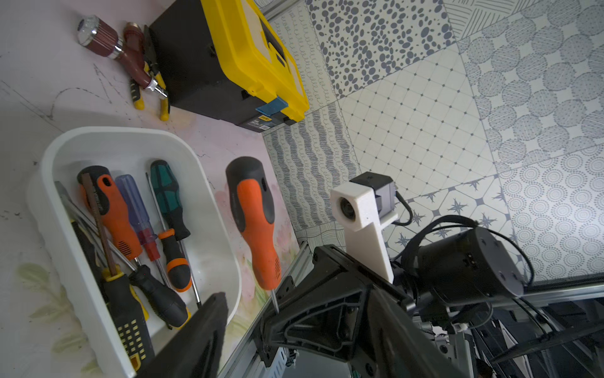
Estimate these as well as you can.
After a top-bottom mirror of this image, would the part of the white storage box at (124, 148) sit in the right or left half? Left.
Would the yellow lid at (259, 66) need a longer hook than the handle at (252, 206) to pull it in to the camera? Yes.
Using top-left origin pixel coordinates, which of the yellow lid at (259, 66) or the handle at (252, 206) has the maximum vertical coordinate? The handle.
